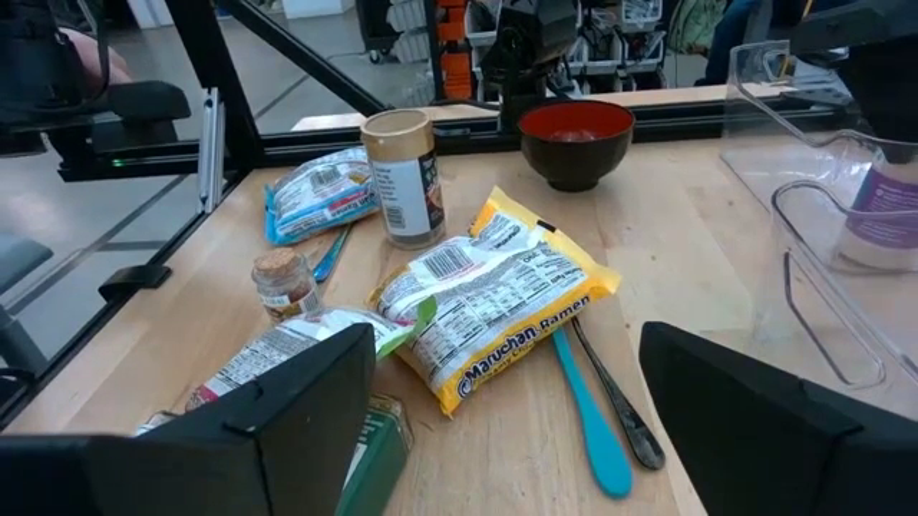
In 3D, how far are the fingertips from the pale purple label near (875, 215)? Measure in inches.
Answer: 13 in.
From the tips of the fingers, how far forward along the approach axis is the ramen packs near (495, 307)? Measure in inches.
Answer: 6 in.
